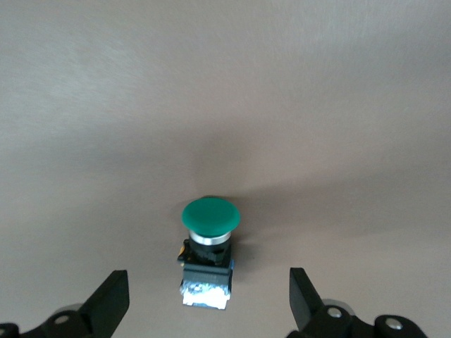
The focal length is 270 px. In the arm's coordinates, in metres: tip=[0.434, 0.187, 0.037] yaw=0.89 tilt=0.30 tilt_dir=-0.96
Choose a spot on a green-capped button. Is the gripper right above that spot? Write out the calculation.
Green-capped button: at (210, 216)
Where the gripper would land: (214, 256)
Error right in the image ≈ -0.003 m
Error up in the image ≈ 0.026 m
Image right, in the arm's axes = (cos(yaw), sin(yaw)) = (cos(0.89), sin(0.89)) = (0.629, 0.777)
Image up, in the arm's axes = (-sin(yaw), cos(yaw)) = (-0.777, 0.629)
Move = error right × image right + error up × image up = -0.003 × (0.629, 0.777) + 0.026 × (-0.777, 0.629) = (-0.022, 0.014) m
New position = tip + move = (0.434, 0.187) + (-0.022, 0.014) = (0.412, 0.201) m
Length of the move = √((-0.022)² + 0.014²) = 0.026 m
Lined up (within 0.02 m)? 0.026 ≥ 0.02, so no
